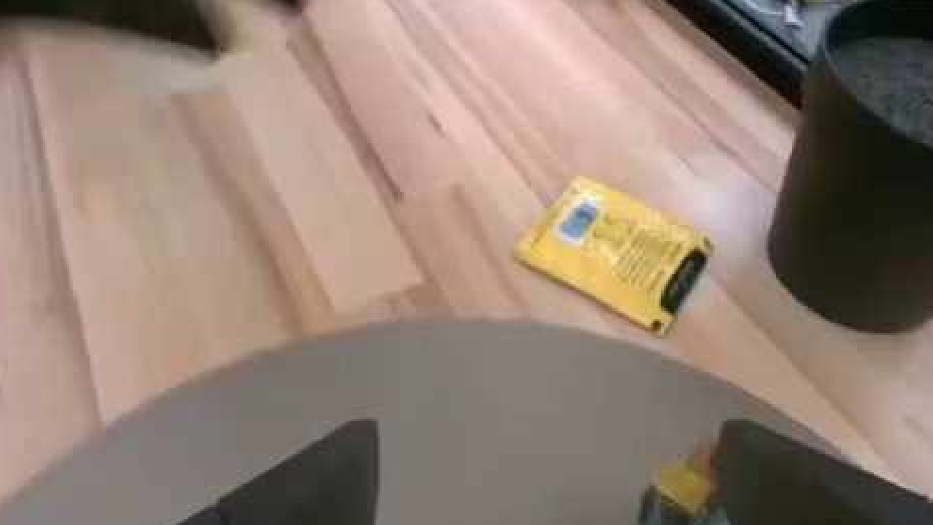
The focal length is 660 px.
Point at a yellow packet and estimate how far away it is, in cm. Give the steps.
Location: (627, 256)
Edge pixels: (547, 213), (689, 289)
Size in pixels = √((689 − 547)² + (289 − 213)²) = 161 px
Physical size ≈ 7.3 cm
Distance = focal length × physical size / size in pixels = 660 × 7.3 / 161 = 29.9 cm
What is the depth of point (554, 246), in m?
0.299
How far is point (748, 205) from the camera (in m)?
0.335
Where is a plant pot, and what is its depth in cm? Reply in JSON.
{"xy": [903, 225], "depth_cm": 23.4}
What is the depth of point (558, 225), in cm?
30.6
